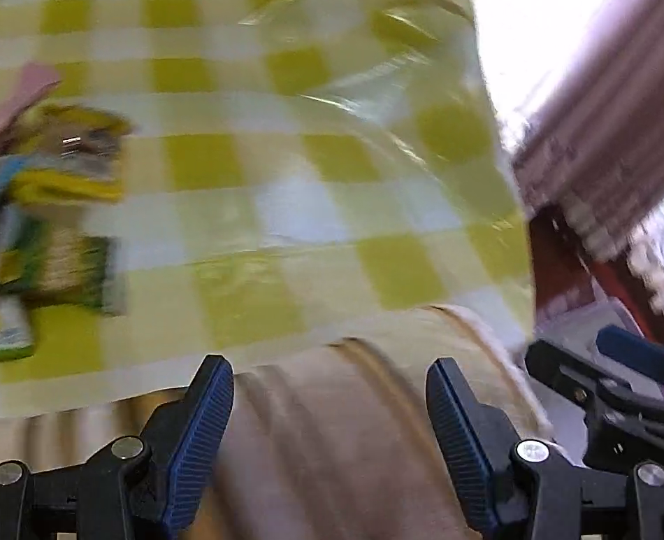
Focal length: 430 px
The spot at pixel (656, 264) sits 147.7 centimeters from the camera.
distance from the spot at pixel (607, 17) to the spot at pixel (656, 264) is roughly 117.9 centimeters
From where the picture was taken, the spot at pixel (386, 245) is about 31.1 centimeters away.
